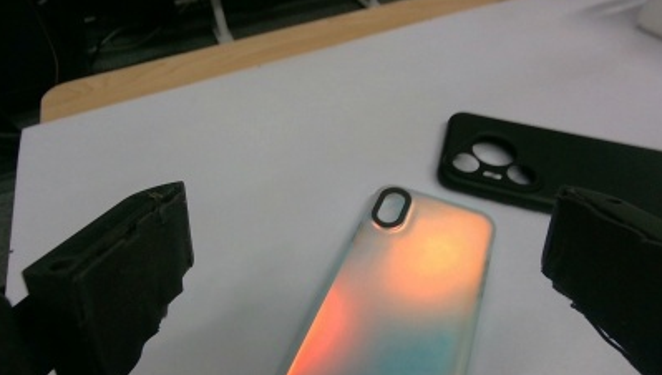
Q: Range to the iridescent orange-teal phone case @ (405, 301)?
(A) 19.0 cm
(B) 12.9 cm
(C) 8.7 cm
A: A
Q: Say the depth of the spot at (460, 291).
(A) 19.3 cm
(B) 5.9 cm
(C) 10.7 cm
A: A
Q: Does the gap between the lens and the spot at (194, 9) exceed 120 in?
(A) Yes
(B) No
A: B
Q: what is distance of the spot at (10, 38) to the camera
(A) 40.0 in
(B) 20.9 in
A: A
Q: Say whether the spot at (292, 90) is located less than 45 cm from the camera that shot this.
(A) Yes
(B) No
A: A
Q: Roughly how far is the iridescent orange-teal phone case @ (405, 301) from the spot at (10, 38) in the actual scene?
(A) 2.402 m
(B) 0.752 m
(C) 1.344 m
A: C
